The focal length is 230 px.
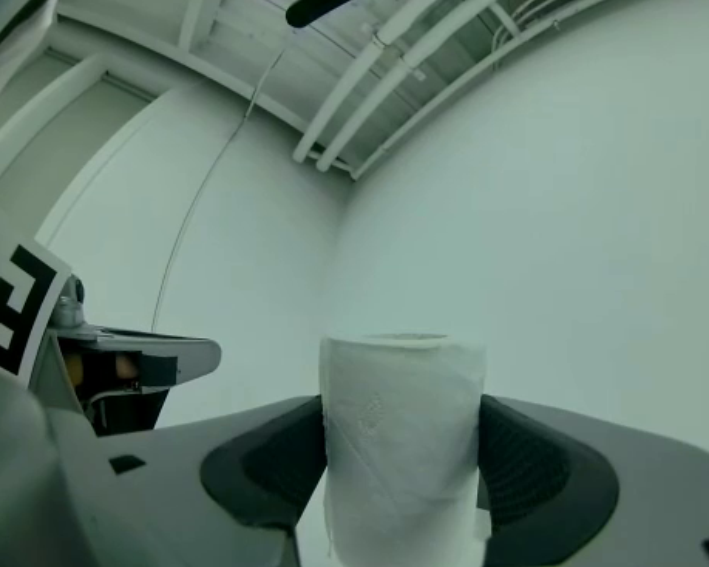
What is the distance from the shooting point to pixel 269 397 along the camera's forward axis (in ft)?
3.400

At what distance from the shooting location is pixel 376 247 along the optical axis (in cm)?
102.0

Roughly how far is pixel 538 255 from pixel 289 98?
1.816 m

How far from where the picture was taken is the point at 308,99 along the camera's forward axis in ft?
4.623

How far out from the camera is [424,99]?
1236 millimetres

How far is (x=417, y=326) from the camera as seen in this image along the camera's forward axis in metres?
0.633

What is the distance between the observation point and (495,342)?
41.9 centimetres

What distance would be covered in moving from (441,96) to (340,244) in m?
0.981

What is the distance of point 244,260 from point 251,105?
106.5cm

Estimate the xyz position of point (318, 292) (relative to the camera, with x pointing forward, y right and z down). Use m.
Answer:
(1.344, -0.202, 0.052)

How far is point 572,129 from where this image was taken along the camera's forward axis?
389 mm

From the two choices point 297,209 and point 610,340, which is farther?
point 297,209

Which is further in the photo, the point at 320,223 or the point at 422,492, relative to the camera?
the point at 320,223

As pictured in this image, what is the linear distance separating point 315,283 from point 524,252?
1099 millimetres

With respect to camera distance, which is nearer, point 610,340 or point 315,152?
point 610,340

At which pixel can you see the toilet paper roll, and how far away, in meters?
(400, 492), 0.071 meters

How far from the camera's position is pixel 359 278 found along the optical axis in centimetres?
103.8

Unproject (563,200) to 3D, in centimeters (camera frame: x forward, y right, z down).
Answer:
(37.8, 45.6, -19.6)
